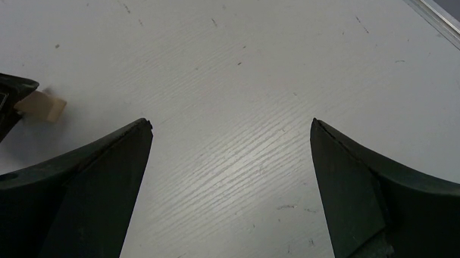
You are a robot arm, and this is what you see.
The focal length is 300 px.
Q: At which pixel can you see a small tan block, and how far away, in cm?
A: 42,107, 36.0 centimeters
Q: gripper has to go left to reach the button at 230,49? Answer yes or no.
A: I can't tell, because I don't see any button.
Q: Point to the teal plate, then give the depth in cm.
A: I can't spot any teal plate.
